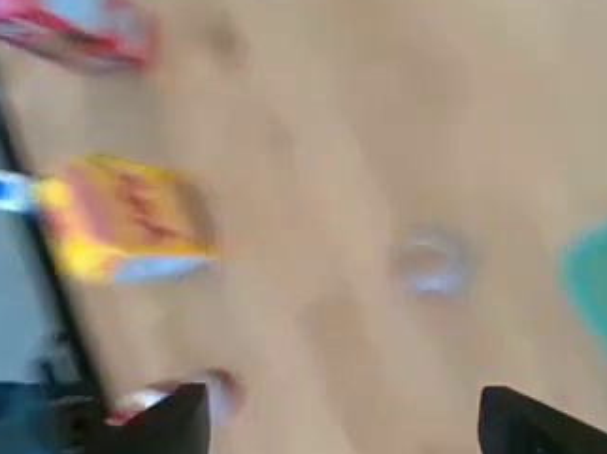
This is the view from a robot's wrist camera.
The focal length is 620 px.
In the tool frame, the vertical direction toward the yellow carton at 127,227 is down.
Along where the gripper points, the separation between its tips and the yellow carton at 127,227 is 11.1 inches.
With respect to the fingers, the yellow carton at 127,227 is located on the left.
